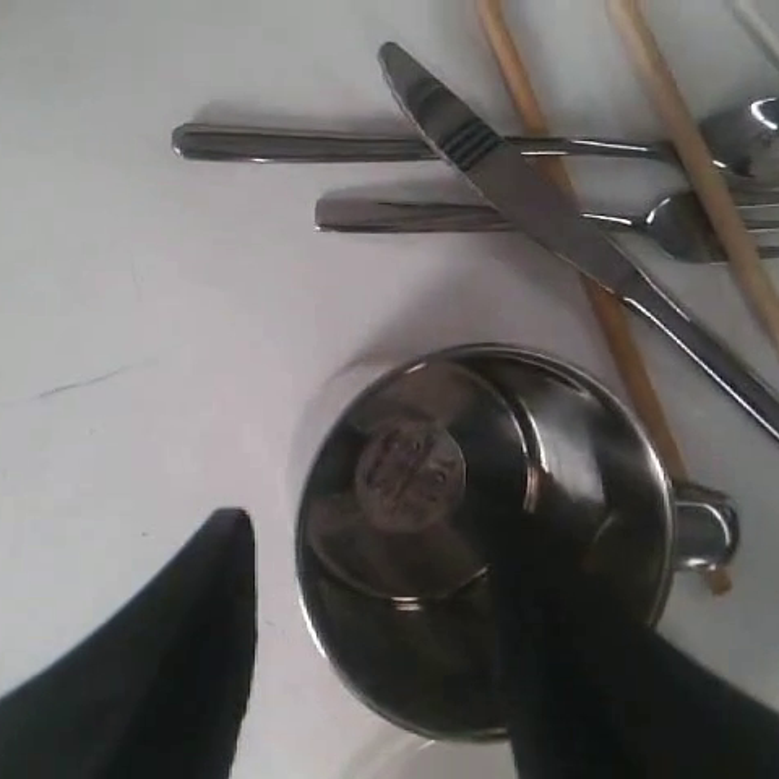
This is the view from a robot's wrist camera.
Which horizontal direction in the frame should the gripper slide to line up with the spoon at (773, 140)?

Right.

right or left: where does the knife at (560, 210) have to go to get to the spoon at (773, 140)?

Right.

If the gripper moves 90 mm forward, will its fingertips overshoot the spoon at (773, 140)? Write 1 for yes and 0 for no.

0

